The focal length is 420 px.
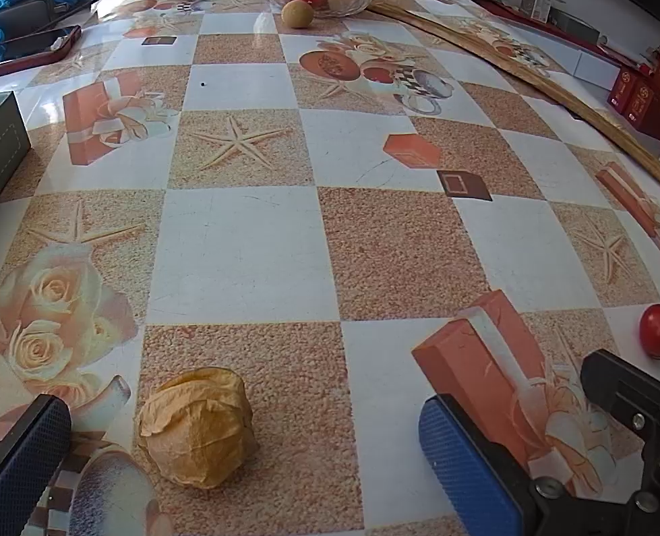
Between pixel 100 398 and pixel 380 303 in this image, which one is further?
pixel 380 303

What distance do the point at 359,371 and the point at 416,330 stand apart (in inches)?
1.03

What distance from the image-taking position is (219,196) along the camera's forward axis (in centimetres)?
16.2

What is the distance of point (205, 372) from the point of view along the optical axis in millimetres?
98

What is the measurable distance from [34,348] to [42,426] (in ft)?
0.139

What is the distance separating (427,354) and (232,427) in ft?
0.228

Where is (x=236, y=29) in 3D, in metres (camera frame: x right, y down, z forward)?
(-0.067, -0.197, 0.294)

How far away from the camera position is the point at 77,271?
0.421 ft

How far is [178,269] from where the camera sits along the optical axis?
13.7cm

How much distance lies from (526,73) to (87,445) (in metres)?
0.389

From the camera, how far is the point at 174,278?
0.440 ft

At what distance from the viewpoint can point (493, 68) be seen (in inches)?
12.61

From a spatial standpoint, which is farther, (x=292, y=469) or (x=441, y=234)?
(x=441, y=234)

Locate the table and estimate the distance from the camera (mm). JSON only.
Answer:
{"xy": [253, 239], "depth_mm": 151}

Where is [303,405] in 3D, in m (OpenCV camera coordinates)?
(-0.007, 0.039, 0.115)

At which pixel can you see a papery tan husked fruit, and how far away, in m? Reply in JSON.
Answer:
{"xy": [195, 427], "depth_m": 0.086}

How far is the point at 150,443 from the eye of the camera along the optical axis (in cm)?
8.6

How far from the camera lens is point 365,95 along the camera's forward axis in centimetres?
23.7

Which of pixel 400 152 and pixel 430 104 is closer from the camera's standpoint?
pixel 400 152
